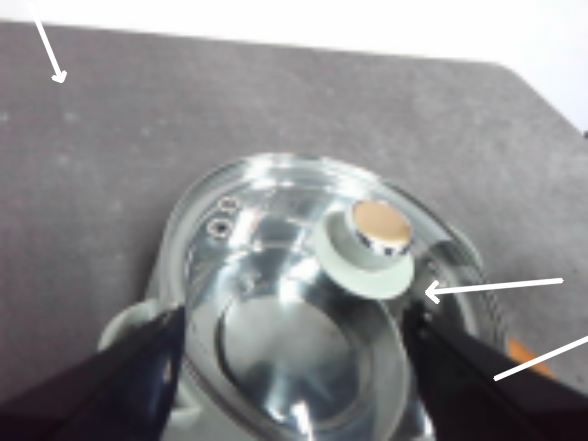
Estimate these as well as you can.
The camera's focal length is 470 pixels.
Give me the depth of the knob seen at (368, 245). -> About 0.267 meters
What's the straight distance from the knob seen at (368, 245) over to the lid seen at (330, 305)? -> About 0.183 meters
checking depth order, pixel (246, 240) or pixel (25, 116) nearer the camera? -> Pixel (246, 240)
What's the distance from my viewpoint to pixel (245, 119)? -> About 0.629 meters
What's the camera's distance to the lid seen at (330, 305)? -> About 0.439 meters
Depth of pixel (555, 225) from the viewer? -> About 0.688 meters
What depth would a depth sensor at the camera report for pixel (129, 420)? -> About 0.093 meters
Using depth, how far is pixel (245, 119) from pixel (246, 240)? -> About 0.294 meters
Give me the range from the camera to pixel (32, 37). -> About 0.621 meters
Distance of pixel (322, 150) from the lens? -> About 0.637 meters
